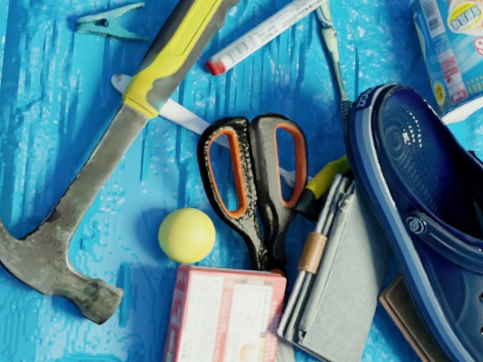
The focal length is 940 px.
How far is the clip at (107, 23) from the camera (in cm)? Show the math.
Edges: (76, 20), (148, 38)
Real size across the line of sight ≈ 5.5 cm
Size in pixels = sqrt((148 - 76)^2 + (38 - 20)^2) = 74 px
Distance = focal length * real size / size in pixels = 940 * 5.5 / 74 = 69.9 cm
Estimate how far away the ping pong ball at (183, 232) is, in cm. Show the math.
Edges: (157, 235), (216, 235)
Real size across the line of sight ≈ 4.2 cm
Size in pixels = 216 - 157 = 59 px
Distance = focal length * real size / size in pixels = 940 * 4.2 / 59 = 66.9 cm
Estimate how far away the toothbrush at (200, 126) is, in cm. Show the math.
Edges: (112, 77), (294, 180)
Real size across the line of sight ≈ 15.9 cm
Size in pixels = sqrt((294 - 112)^2 + (180 - 77)^2) = 209 px
Distance = focal length * real size / size in pixels = 940 * 15.9 / 209 = 71.5 cm
